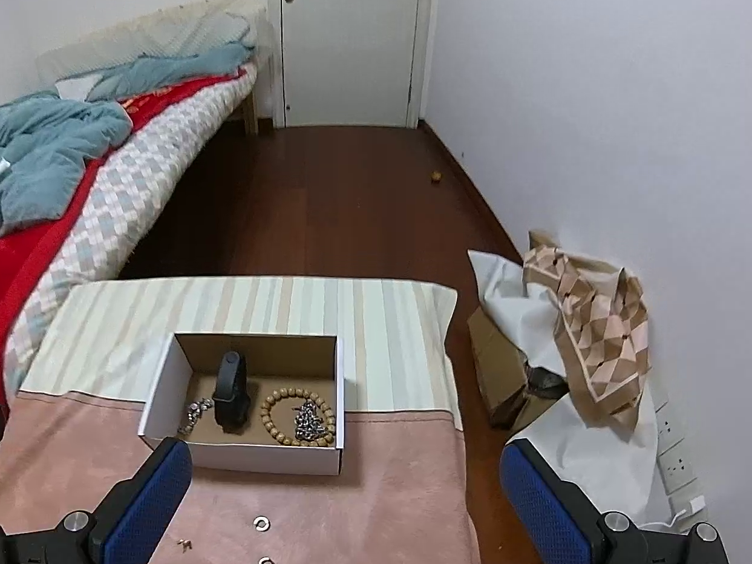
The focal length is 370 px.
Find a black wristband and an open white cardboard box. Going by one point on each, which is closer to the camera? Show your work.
Black wristband: pixel (232, 393), depth ≈ 33.3 cm
Open white cardboard box: pixel (264, 459), depth ≈ 30.1 cm
Depths: 30.1 < 33.3
Answer: open white cardboard box
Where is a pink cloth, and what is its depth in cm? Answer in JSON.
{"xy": [379, 498], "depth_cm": 31.8}
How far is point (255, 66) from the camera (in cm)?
152.7
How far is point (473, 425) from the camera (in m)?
0.83
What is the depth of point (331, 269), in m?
1.17
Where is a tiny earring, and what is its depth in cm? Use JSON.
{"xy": [184, 543], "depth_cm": 27.8}
